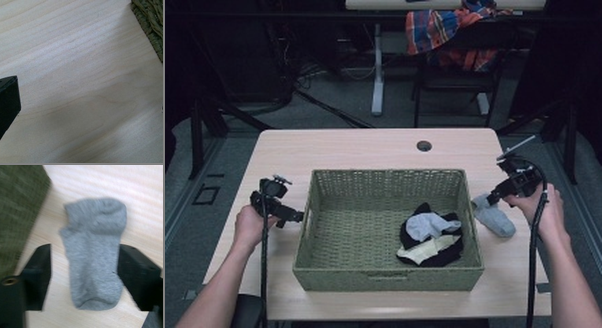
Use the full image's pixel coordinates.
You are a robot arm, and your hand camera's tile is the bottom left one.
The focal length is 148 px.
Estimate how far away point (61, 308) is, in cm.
20.0
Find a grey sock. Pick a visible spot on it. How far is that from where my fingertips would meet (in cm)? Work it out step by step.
Where the fingertips would meet: pixel (83, 255), depth ≈ 11.2 cm
Grey sock: pixel (94, 253), depth ≈ 19.2 cm
Forward = object depth − fingertip depth = 19.2 − 11.2 = 8.0 cm
Right of the fingertips ≈ 2.1 cm
Down from the fingertips ≈ 0.3 cm
Distance = √(forward² + right² + down²) = √(8.0² + 2.1² + 0.3²) = 8.3 cm
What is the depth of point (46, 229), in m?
0.198
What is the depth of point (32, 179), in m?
0.145
